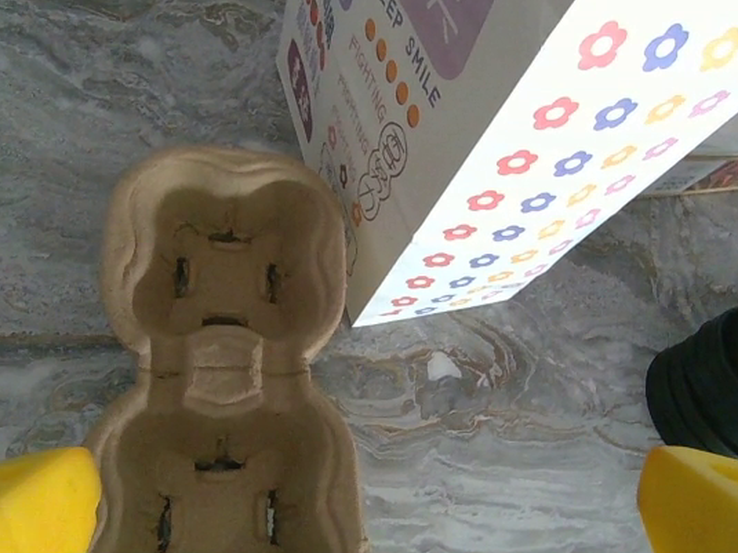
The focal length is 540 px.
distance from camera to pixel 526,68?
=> 14.6 cm
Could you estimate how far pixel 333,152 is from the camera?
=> 29.4 cm
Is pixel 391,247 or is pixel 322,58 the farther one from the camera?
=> Pixel 322,58
